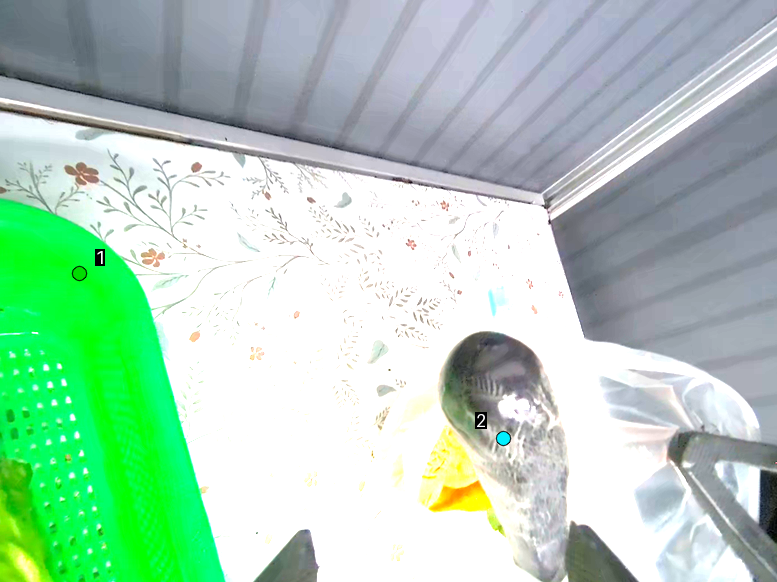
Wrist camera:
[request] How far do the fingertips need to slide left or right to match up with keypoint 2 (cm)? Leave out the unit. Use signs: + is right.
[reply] 2.2
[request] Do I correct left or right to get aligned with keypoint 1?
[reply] left
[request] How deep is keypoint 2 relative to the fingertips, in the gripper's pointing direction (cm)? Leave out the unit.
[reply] 3.7
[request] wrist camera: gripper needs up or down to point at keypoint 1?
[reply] up
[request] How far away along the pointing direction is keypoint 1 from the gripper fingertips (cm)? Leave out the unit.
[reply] 14.7
